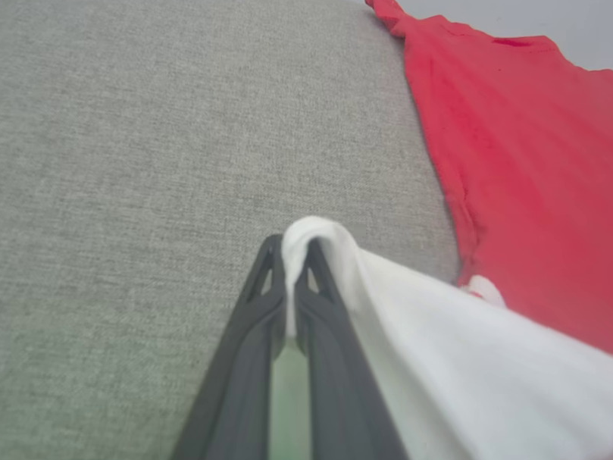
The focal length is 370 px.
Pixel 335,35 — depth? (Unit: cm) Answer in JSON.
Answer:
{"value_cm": 24.8}
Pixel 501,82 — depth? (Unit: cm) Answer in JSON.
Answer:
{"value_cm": 24.6}
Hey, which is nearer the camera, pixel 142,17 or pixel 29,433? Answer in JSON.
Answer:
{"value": "pixel 29,433"}
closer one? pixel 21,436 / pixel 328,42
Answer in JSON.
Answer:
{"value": "pixel 21,436"}
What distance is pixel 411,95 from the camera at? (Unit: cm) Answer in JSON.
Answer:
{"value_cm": 21.9}
